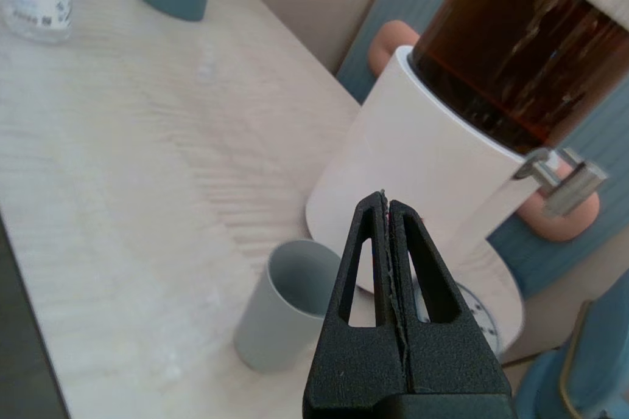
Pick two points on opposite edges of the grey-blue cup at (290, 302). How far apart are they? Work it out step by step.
True size ≈ 13.3 cm
Endpoints: (260, 371), (317, 242)
Apparent size = sqrt((317 - 260)^2 + (371 - 242)^2) = 141 px
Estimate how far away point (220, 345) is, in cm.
37.2
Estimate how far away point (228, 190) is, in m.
0.53
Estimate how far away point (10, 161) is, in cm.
40.2
